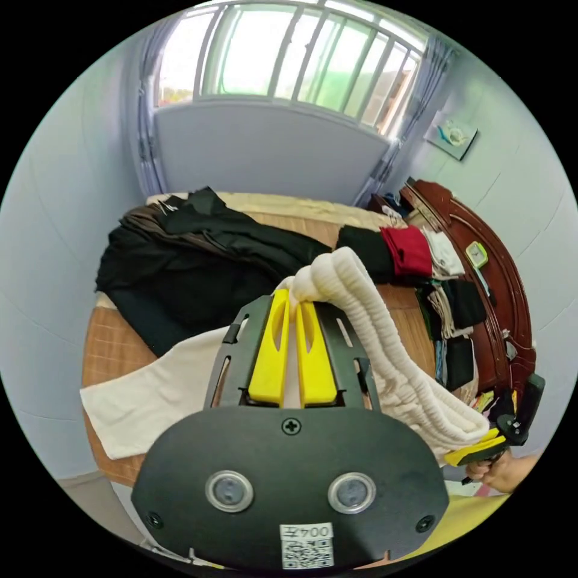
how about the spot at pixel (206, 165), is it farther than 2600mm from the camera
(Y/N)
N
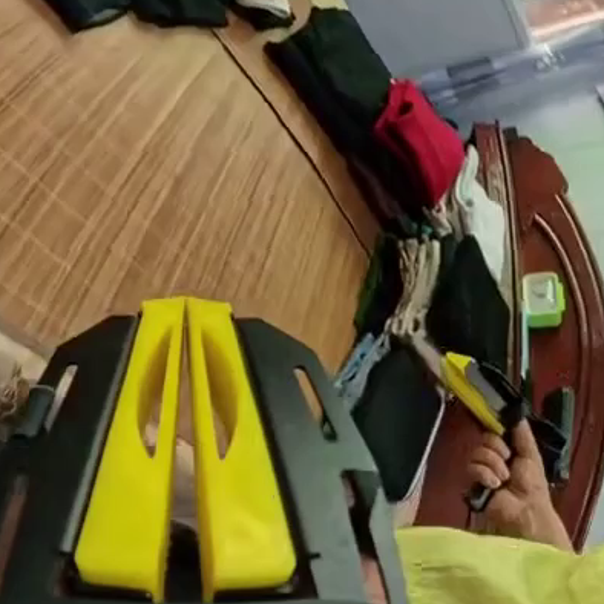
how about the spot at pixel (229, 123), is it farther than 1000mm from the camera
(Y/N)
N
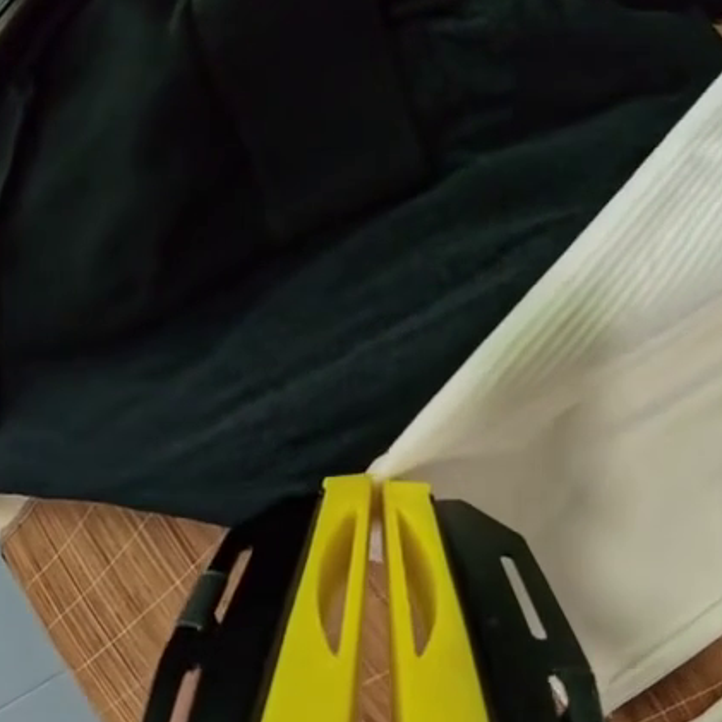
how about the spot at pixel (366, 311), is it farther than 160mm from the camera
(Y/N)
Y
